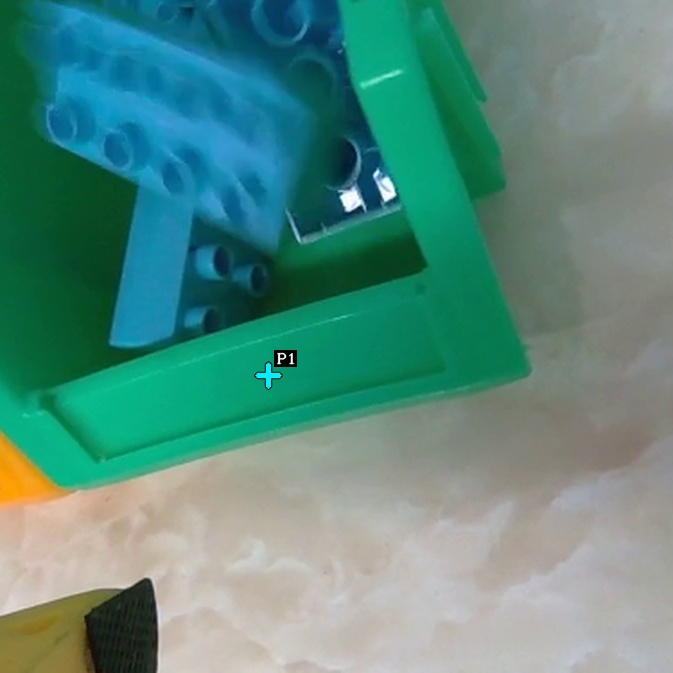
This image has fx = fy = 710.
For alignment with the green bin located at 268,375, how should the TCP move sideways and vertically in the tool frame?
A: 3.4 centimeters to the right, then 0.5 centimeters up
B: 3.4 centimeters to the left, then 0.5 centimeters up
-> B
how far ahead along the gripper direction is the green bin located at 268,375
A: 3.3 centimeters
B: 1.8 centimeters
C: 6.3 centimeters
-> C
